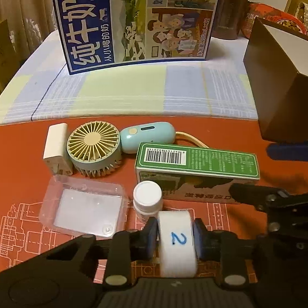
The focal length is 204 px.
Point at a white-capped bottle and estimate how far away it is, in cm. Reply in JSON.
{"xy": [147, 198], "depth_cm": 16.8}
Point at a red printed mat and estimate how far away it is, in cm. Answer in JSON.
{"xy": [18, 190], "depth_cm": 20.3}
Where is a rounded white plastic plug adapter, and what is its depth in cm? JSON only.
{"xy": [176, 243], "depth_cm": 12.9}
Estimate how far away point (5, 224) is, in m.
0.18
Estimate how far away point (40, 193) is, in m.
0.21
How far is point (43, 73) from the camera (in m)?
0.32
